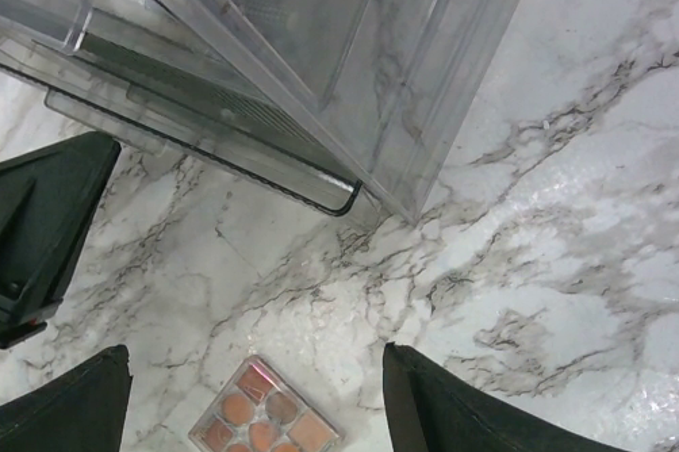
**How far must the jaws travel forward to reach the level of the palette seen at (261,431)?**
about 57mm

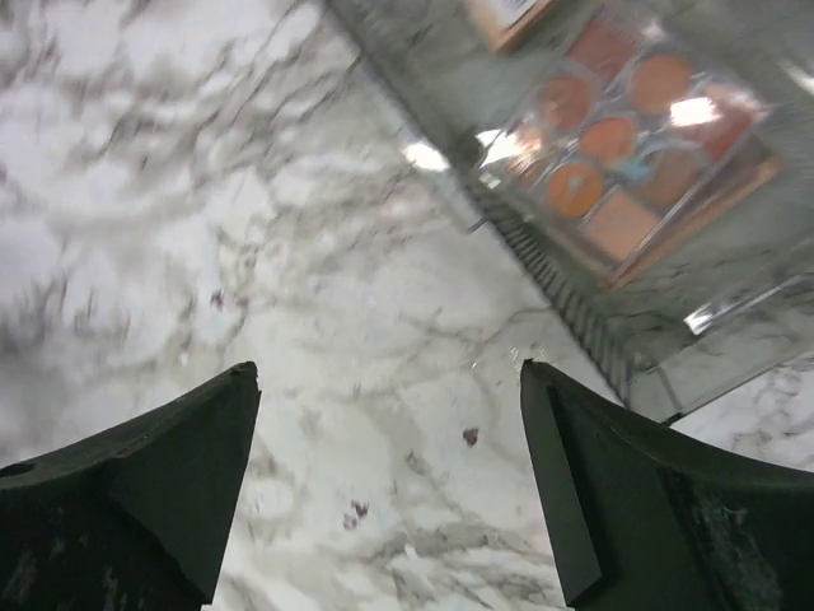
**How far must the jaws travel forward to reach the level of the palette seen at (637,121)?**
about 72mm

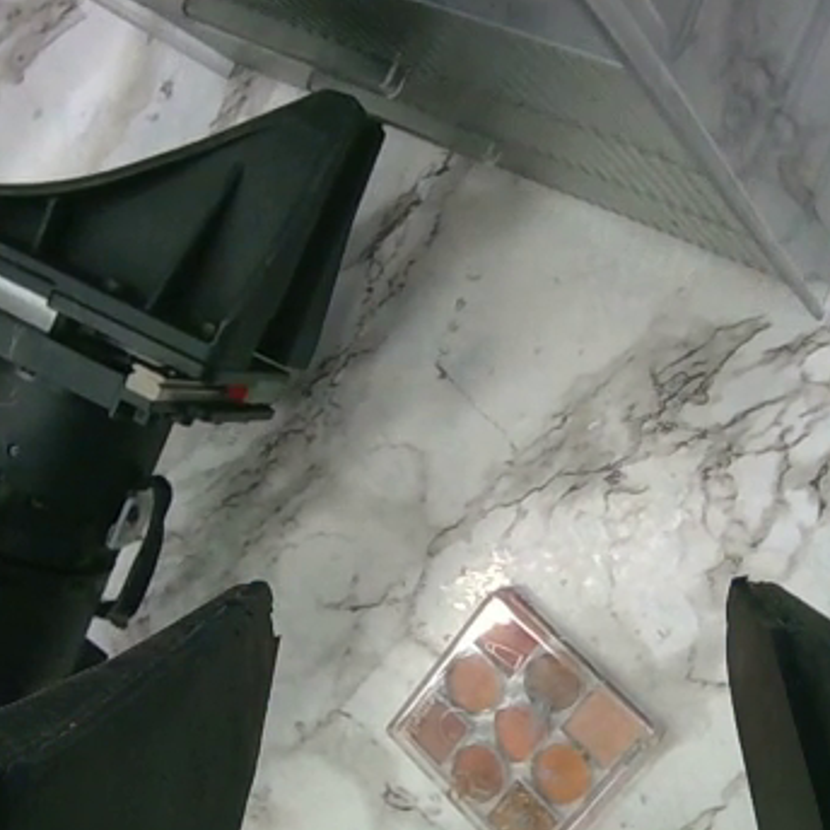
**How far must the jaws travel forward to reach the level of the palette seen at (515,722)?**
about 60mm

